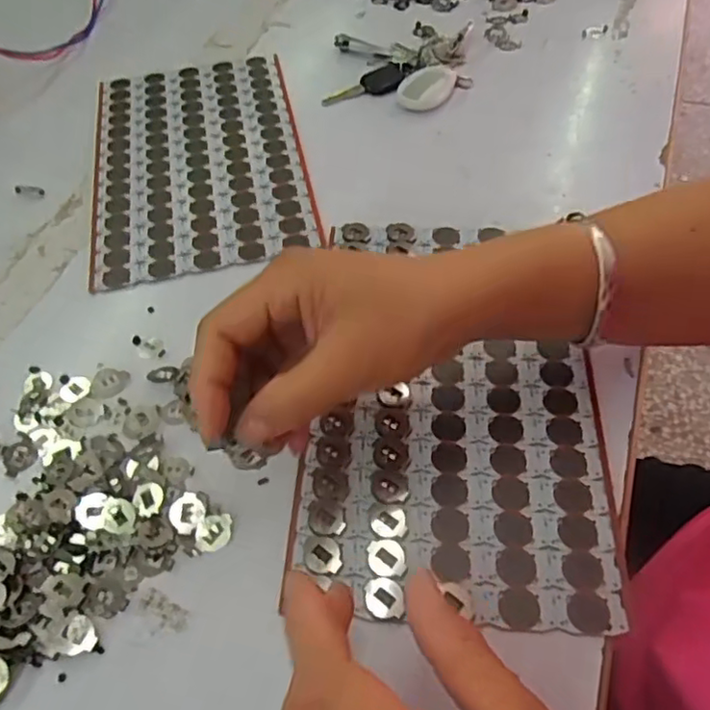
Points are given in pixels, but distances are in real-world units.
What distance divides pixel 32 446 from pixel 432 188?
11.85 inches

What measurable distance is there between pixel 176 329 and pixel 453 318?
0.629 ft

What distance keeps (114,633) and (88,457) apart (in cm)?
9.3

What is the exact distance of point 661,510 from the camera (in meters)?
0.505

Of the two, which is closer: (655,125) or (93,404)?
(93,404)

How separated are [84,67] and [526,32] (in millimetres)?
399

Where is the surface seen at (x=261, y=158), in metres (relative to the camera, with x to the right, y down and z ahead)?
(-0.072, -0.150, 0.478)

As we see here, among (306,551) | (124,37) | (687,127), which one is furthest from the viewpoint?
(687,127)

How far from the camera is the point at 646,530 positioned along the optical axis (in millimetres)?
498

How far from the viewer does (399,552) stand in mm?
295

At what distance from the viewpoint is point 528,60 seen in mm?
543

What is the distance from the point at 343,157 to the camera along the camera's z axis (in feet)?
1.528

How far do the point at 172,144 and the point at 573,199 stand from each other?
30.7 centimetres

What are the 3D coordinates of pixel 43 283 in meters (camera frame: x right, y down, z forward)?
(-0.208, -0.048, 0.419)

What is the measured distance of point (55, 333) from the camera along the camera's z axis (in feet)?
1.279

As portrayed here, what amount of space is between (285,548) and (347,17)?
1.663 ft

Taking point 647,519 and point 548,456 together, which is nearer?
point 548,456

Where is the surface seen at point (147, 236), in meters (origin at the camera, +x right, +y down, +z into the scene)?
(-0.144, -0.083, 0.435)

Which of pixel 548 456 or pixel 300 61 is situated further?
pixel 300 61

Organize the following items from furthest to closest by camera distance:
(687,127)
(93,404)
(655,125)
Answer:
(687,127), (655,125), (93,404)

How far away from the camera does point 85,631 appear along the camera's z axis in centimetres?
28.1

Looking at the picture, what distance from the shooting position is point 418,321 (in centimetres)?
26.2

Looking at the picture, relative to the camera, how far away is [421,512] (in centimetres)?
30.8
